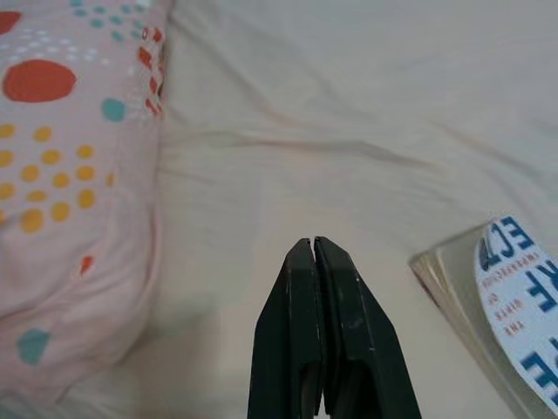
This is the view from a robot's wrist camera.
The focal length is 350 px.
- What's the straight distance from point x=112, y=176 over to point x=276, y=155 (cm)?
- Just about 21.2 cm.
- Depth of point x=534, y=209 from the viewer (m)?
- I'd estimate 0.432 m.
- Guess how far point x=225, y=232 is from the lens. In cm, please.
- About 40.7 cm.
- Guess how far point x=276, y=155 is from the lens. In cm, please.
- Roughly 46.6 cm.
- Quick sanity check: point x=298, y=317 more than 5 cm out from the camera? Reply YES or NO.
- YES
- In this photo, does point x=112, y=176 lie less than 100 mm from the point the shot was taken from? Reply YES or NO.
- NO
